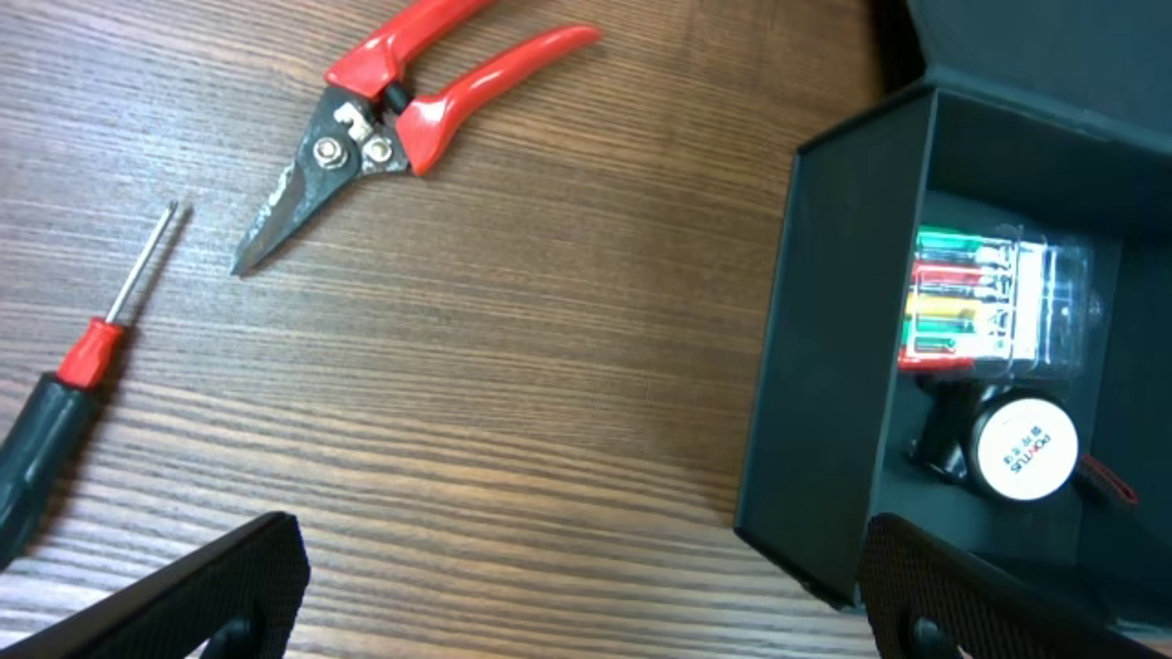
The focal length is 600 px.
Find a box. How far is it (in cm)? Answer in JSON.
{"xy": [1022, 140], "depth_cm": 22.3}
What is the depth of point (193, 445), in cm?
22.5
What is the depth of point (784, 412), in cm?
25.0
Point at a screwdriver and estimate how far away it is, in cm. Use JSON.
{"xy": [63, 405], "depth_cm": 20.4}
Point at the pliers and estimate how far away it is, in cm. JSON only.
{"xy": [356, 147], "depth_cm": 22.5}
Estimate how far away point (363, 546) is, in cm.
23.8
